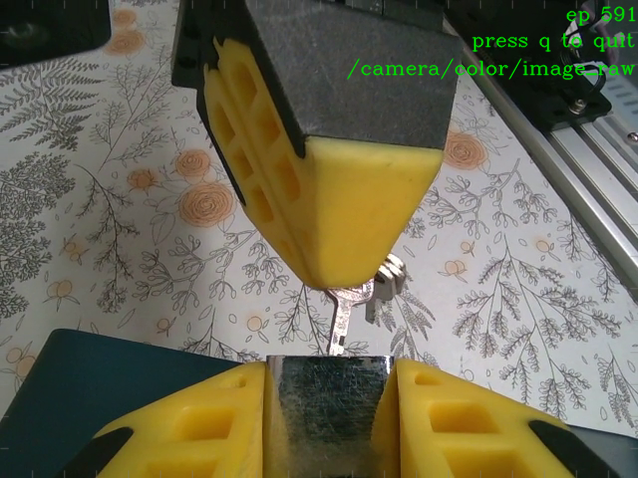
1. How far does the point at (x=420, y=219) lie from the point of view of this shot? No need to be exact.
About 277 millimetres.
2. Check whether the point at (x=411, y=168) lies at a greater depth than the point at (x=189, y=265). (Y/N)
N.
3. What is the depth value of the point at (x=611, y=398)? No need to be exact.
About 219 millimetres.
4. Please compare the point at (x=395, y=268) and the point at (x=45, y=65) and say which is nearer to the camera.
The point at (x=395, y=268).
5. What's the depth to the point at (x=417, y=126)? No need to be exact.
About 87 millimetres.
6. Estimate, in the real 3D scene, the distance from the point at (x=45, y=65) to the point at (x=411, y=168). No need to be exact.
About 405 millimetres.
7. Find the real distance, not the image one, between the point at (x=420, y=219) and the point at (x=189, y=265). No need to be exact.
About 161 millimetres.
